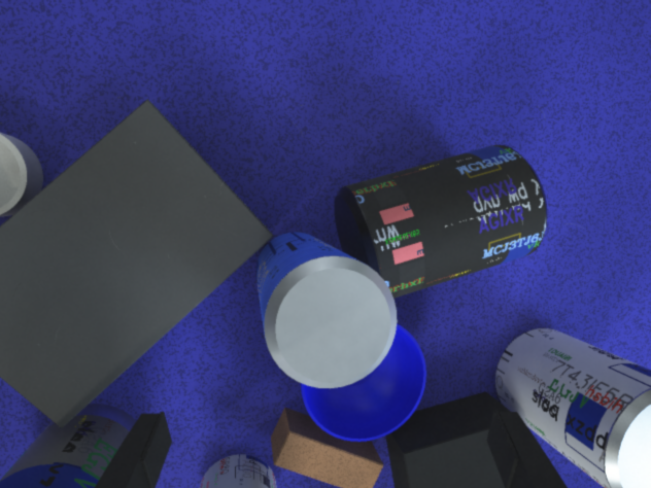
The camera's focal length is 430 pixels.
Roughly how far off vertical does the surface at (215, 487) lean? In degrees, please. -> 0 deg
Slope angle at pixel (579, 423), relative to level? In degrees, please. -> 90 deg
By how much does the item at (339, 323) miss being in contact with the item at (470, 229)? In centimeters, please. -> 0.8cm
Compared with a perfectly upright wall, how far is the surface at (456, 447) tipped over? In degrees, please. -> 90 deg
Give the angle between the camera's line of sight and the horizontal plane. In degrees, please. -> 78 deg
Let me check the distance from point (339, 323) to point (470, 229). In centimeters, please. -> 11.0cm
